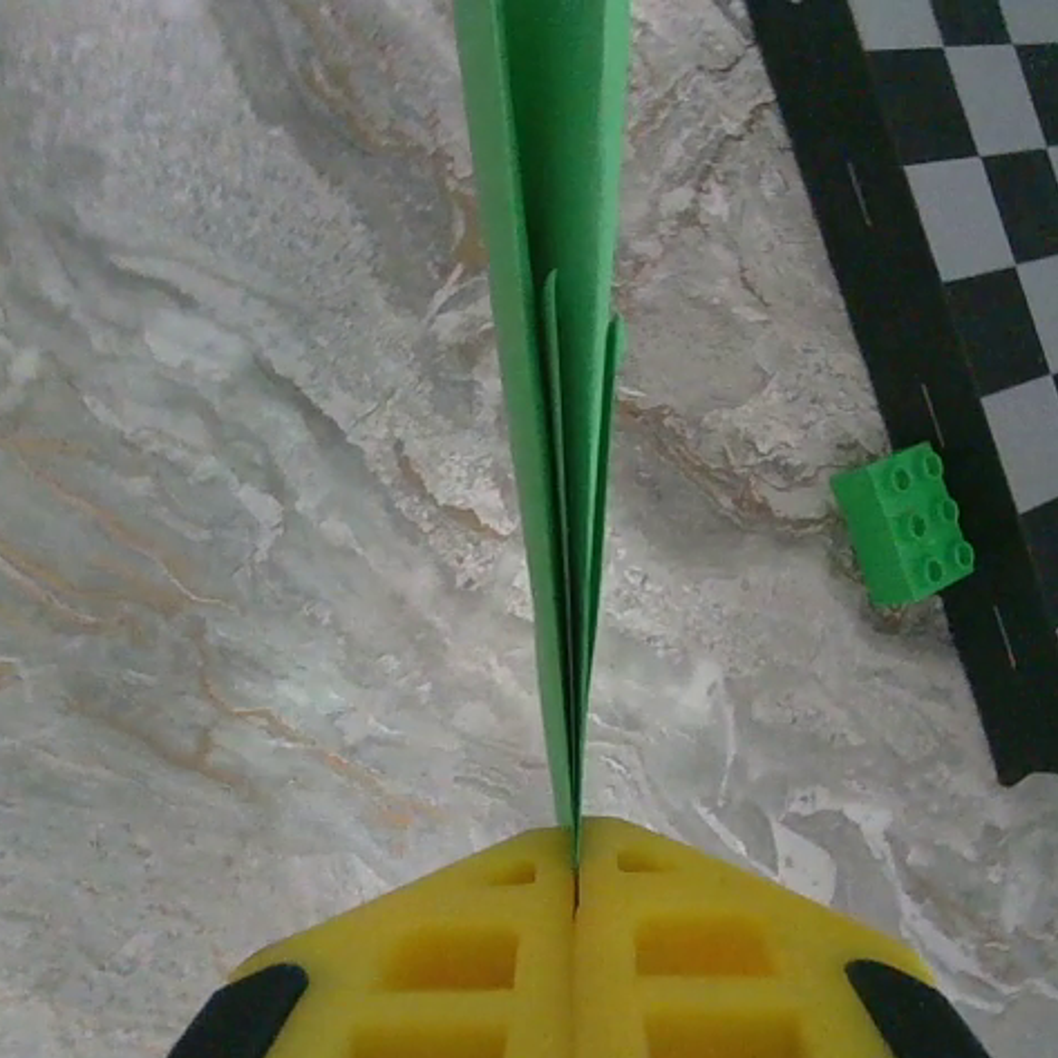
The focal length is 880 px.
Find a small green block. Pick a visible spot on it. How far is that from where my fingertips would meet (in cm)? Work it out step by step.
Where the fingertips would meet: pixel (574, 868), depth ≈ 9.3 cm
Small green block: pixel (904, 524), depth ≈ 28.5 cm
Ahead = object depth - fingertip depth = 28.5 - 9.3 = 19.2 cm
Right of the fingertips ≈ 11.0 cm
Down from the fingertips ≈ -4.0 cm
Distance = √(ahead² + right² + down²) = √(19.2² + 11.0² + (-4.0)²) = 22.5 cm
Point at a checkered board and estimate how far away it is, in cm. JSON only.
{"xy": [1034, 336], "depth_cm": 29.9}
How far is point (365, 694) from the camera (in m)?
0.223
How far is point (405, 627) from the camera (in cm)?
23.0
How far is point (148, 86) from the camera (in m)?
0.219
